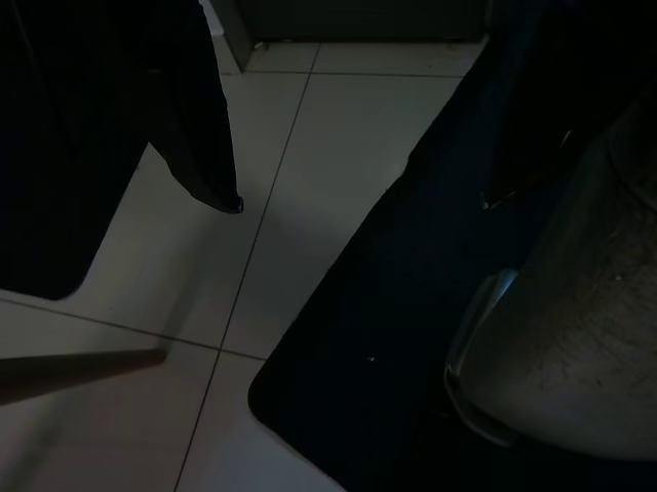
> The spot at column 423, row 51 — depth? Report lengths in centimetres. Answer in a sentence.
Looking through the camera, the spot at column 423, row 51 is about 86.1 centimetres away.
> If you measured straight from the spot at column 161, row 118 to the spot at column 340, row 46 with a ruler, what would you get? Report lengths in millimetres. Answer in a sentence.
The Euclidean distance from the spot at column 161, row 118 to the spot at column 340, row 46 measures 905 millimetres.
